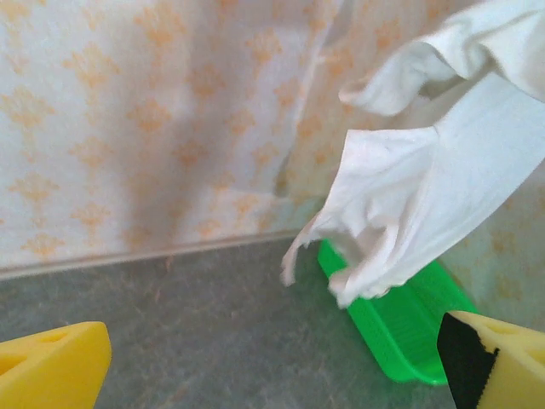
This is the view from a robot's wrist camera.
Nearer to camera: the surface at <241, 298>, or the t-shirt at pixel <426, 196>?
The t-shirt at pixel <426, 196>.
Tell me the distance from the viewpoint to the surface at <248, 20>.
Approximately 430 millimeters.
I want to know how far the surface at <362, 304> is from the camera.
Its depth is about 625 millimeters.
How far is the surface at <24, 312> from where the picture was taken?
About 496 millimeters.
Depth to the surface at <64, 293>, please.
Around 535 millimeters.
